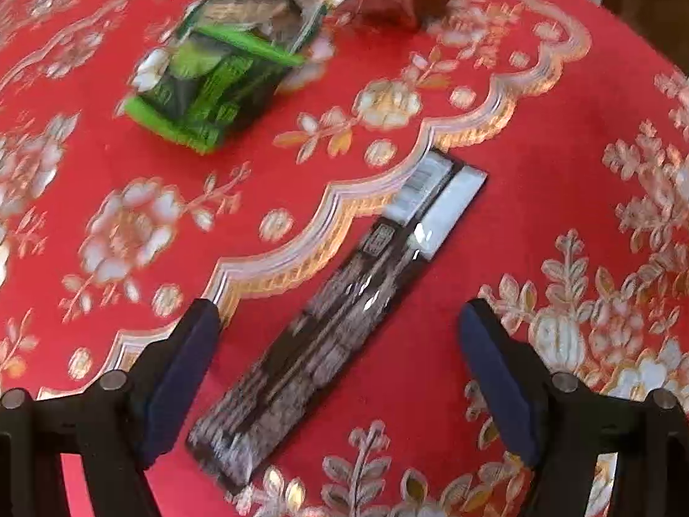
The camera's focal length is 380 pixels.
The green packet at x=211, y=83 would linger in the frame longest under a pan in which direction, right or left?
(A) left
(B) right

(A)

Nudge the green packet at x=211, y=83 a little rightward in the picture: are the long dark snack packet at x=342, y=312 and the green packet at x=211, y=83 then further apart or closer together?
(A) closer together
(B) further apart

(A)

